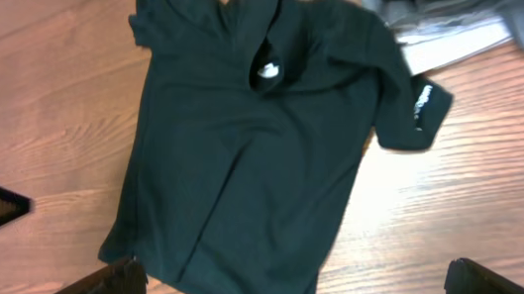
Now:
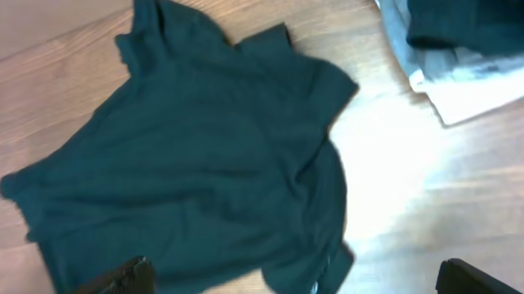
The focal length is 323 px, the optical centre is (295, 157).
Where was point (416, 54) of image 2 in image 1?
[382, 7]
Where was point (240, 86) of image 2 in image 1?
[230, 48]
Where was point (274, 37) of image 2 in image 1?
[262, 0]
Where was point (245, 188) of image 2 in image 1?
[231, 140]
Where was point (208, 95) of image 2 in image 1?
[202, 57]
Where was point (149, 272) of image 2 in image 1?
on the gripper
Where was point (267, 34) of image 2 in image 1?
out of view
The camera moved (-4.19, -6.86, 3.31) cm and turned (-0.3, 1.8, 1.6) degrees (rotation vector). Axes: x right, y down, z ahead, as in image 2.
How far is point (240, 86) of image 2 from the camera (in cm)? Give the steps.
In image 1: (230, 48)
Lens distortion: small
Corrected for the turn = (230, 48) rotated by (0.3, -1.8, -1.6) degrees = (216, 47)
Shift in y = 47 - 86 = -39 px
Pixels from centre = 47 - 157 = -110 px
Depth = (focal length * move down - pixels from centre * move ahead) / shift = (323 * (-6.86) - (-110) * 3.31) / (-39) = (-2215.78 - (-364.1)) / (-39) = -1851.68 / (-39) = 47.5 cm
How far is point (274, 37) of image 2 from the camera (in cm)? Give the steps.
In image 1: (262, 0)
Lens distortion: small
Corrected for the turn = (262, 0) rotated by (0.3, -1.8, -1.6) degrees = (247, -2)
Shift in y = -2 - 37 = -39 px
Pixels from centre = -2 - 157 = -159 px
Depth = (focal length * move down - pixels from centre * move ahead) / shift = (323 * (-6.86) - (-159) * 3.31) / (-39) = (-2215.78 - (-526.29)) / (-39) = -1689.49 / (-39) = 43.3 cm
